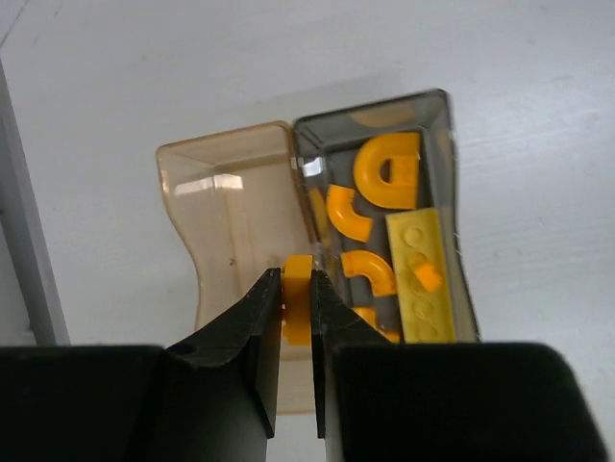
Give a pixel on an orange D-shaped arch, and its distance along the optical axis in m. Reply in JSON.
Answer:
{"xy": [389, 171], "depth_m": 0.244}

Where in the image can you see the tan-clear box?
[231, 212]

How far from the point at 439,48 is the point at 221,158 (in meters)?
0.16

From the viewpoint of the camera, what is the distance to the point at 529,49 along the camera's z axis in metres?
0.23

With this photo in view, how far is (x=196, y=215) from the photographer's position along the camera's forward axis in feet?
0.81

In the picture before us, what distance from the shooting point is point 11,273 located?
1.245ft

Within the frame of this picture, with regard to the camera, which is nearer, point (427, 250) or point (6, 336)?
point (427, 250)

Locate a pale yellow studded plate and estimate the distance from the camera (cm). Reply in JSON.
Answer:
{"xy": [415, 241], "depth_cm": 23.8}

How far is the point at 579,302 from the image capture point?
23.5 cm

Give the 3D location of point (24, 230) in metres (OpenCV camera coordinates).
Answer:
(-0.293, -0.006, 0.381)

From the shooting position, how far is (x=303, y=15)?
0.26 m

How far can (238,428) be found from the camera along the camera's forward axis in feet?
0.21

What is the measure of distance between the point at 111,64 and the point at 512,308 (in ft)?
1.11

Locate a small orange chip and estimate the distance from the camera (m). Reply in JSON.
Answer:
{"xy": [429, 278], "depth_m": 0.222}

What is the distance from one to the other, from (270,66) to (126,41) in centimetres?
11.7

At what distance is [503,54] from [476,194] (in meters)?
0.09

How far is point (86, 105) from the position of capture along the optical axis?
29.2cm

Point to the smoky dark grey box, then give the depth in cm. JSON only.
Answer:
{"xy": [332, 144], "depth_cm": 25.4}

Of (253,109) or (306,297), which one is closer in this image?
(306,297)

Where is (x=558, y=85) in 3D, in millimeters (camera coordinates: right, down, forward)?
(153, -93, 228)

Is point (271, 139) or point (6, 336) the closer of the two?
point (271, 139)

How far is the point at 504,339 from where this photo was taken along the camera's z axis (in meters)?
0.24
